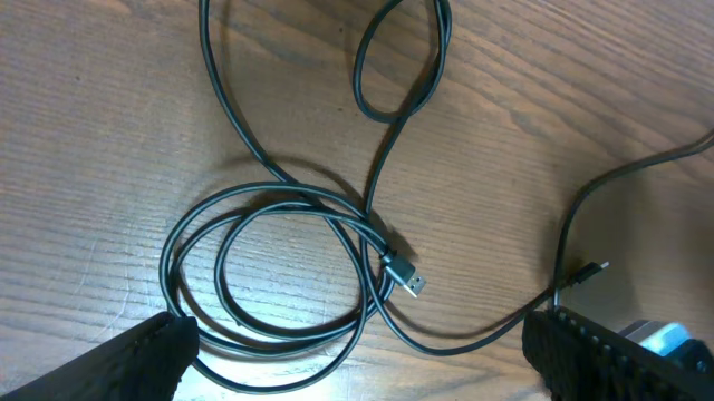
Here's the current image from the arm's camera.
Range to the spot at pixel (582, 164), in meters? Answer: About 0.276 m.
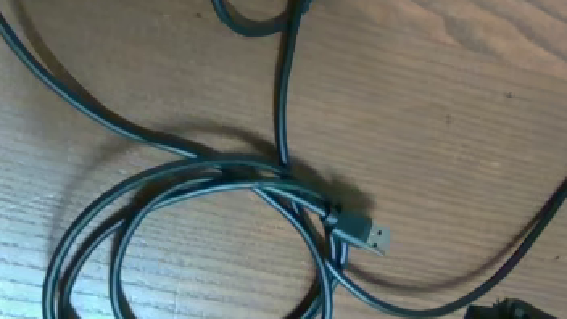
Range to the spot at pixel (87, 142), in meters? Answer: About 0.206 m.
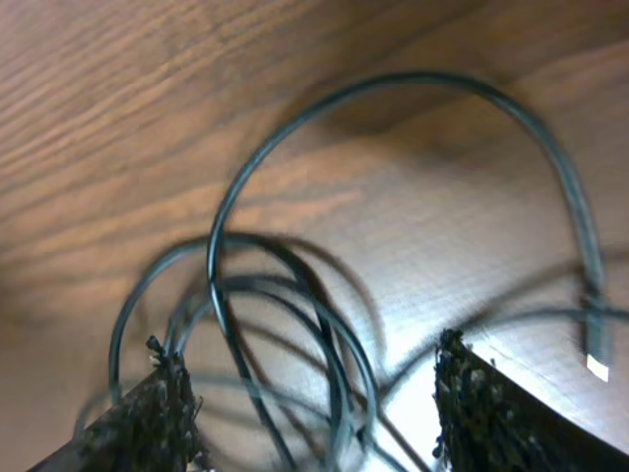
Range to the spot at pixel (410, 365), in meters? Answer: About 0.185 m.
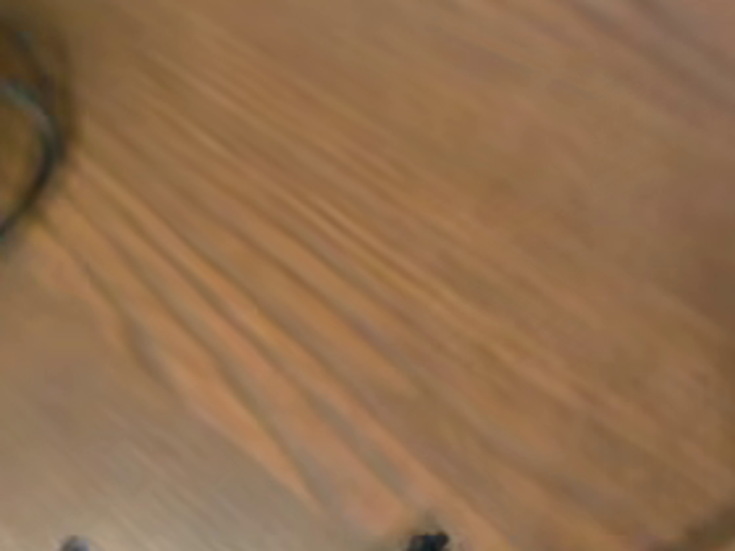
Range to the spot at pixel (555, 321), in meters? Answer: About 0.300 m.
